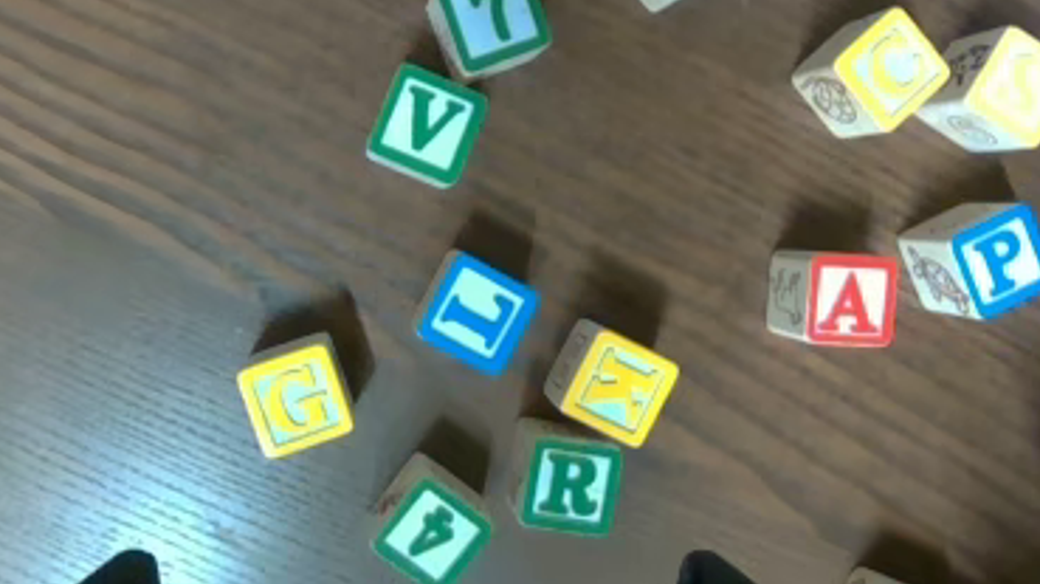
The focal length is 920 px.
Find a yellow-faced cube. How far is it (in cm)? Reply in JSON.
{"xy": [291, 379], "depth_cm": 29.0}
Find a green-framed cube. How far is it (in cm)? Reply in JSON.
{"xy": [486, 9], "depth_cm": 28.5}
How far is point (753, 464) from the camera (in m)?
0.33
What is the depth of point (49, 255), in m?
0.31
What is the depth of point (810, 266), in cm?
29.8
